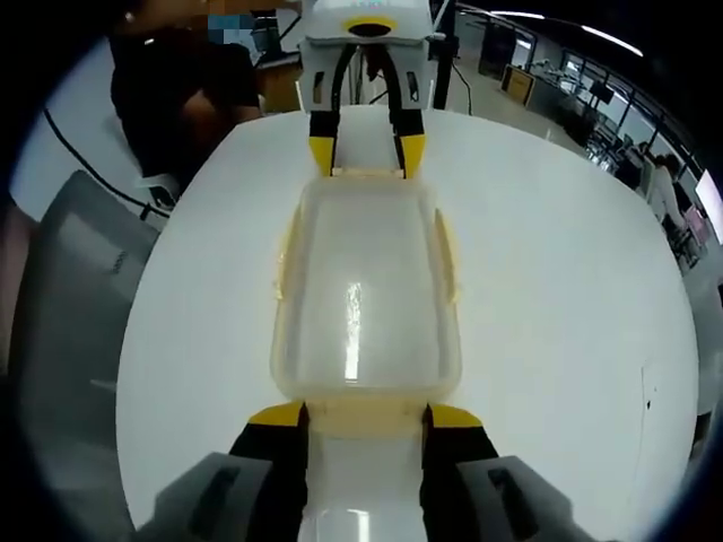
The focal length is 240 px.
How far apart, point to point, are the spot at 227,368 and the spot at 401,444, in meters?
0.123
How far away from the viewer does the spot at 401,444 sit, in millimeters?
117
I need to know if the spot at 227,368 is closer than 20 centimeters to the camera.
yes
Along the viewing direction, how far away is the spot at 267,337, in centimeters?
14.9
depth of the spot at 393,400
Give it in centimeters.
11.6
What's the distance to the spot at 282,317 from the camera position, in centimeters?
14.6
